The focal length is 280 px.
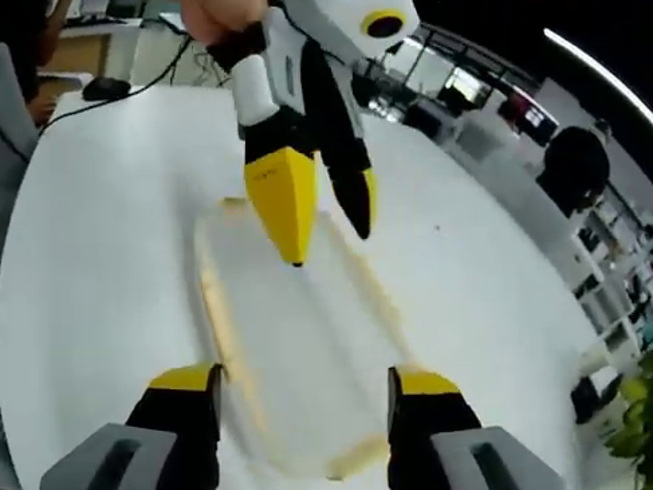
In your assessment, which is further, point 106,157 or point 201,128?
point 201,128

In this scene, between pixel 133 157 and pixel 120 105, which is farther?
pixel 120 105

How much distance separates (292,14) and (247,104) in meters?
0.06

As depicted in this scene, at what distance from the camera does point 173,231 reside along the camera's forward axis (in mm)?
236

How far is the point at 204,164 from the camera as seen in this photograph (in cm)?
32.4

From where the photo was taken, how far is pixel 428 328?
0.29 meters

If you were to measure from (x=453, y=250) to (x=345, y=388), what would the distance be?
323mm

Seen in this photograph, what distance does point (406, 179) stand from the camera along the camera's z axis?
56.8 cm

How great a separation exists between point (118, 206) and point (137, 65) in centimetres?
207.5

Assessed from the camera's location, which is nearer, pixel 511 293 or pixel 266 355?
pixel 266 355

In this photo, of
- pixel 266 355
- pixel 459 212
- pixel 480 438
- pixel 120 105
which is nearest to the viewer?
pixel 480 438

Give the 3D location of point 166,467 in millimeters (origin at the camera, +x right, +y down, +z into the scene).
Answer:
(-35, 52, 42)

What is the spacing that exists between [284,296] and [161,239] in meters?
0.12

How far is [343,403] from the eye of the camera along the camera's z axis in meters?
0.19

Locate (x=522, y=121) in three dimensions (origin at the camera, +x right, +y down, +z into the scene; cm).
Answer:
(217.5, -132.0, 234.8)

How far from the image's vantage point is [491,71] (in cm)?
404.0

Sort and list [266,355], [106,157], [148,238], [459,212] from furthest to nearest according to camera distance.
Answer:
1. [459,212]
2. [106,157]
3. [148,238]
4. [266,355]

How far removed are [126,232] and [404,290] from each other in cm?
29.4

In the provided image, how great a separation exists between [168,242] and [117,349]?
0.359ft

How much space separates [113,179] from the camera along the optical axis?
0.797ft

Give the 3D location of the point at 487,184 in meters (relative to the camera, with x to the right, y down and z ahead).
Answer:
(0.633, -0.231, 0.967)

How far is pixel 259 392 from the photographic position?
0.570 feet

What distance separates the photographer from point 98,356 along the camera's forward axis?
0.440 feet
